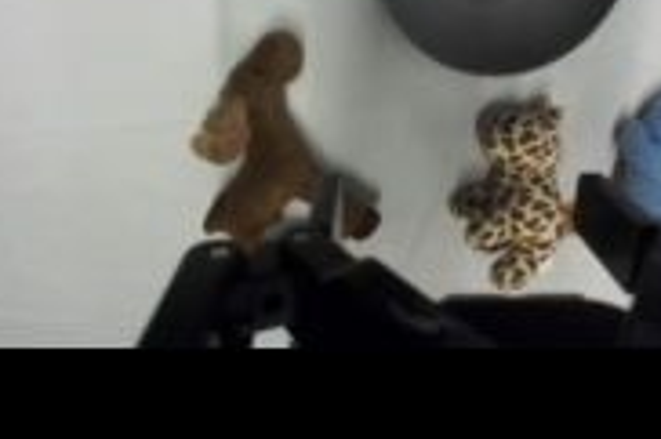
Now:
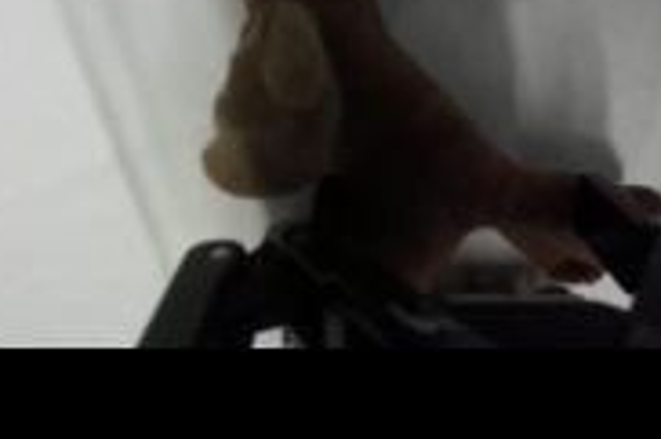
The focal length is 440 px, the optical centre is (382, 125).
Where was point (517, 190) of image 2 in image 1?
[296, 182]
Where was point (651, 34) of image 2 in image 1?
[387, 135]
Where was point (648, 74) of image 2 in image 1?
[383, 151]
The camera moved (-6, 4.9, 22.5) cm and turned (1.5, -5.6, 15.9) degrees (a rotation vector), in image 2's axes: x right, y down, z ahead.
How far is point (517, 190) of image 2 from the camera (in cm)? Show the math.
Same point in image 1: (296, 182)
Lens distortion: small
With the camera's turn undone = (296, 182) rotated by (-1.5, 5.6, -15.9) degrees = (359, 208)
Parallax in x = 359 − 517 = -158 px
Pixels from centre = 359 − 382 = -23 px
Depth = (focal length × move right − pixels from centre × move ahead) ÷ parallax = (440 × (-6) − (-23) × 22.5) ÷ (-158) = (-2640 − (-517.5)) ÷ (-158) = -2122.5 ÷ (-158) = 13.4 cm
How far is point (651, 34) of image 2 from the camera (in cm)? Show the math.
Same point in image 1: (387, 135)
Lens distortion: small
With the camera's turn undone = (387, 135) rotated by (-1.5, 5.6, -15.9) degrees = (434, 139)
Parallax in x = 434 − 651 = -217 px
Pixels from centre = 434 − 382 = 52 px
Depth = (focal length × move right − pixels from centre × move ahead) ÷ parallax = (440 × (-6) − 52 × 22.5) ÷ (-217) = (-2640 − 1170) ÷ (-217) = -3810 ÷ (-217) = 17.6 cm
